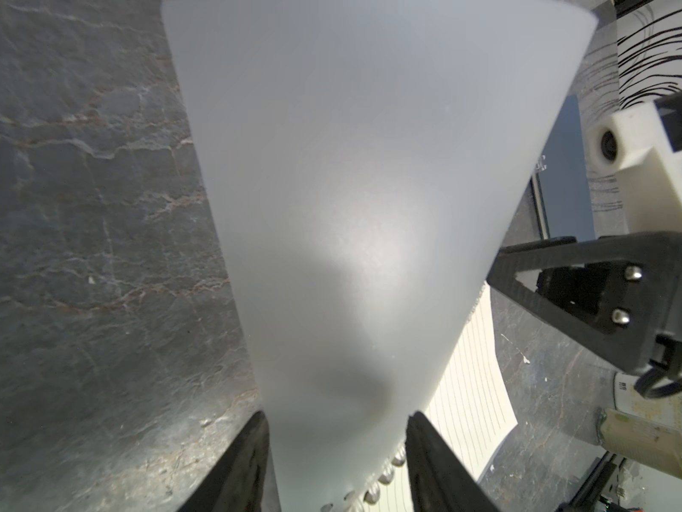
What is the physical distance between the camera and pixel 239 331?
13.2 cm

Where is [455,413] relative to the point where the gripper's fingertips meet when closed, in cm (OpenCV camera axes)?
(8.9, 6.3, 12.7)

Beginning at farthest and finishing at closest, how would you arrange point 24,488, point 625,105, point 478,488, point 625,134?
point 625,105
point 625,134
point 24,488
point 478,488

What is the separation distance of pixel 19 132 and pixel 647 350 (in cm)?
26.6

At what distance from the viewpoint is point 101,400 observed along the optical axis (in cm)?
10.4

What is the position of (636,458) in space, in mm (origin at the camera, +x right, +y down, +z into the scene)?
(399, 255, 384)

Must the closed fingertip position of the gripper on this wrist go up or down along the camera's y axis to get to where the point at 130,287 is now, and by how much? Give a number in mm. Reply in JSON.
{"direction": "up", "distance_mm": 40}

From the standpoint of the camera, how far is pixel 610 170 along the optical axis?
0.18 metres

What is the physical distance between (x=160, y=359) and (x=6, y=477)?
0.05 meters

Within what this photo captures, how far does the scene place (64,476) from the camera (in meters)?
0.10

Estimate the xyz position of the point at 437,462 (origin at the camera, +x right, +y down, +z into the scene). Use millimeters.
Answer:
(24, 48, 70)

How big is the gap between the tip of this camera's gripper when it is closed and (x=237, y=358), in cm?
6.0

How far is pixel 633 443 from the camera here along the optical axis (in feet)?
1.26

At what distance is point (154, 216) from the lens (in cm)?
11.5

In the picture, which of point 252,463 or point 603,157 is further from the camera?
point 603,157

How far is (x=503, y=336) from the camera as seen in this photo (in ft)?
0.88

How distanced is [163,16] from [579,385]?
0.54 m

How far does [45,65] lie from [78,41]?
1.4 cm

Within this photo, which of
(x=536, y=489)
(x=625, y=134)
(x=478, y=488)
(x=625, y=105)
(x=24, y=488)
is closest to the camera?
(x=478, y=488)

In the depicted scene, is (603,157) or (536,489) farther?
(536,489)

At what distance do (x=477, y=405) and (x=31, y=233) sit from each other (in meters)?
0.29

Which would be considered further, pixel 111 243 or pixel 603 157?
pixel 603 157

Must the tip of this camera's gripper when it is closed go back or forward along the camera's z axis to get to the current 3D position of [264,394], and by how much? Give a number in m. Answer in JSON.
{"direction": "forward", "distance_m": 0.043}

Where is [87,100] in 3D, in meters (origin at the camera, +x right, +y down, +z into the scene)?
(-0.092, -0.053, 0.104)

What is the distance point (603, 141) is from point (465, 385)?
18.4 cm

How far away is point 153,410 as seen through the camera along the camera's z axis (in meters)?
0.11

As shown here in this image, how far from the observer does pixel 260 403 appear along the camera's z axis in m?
0.14
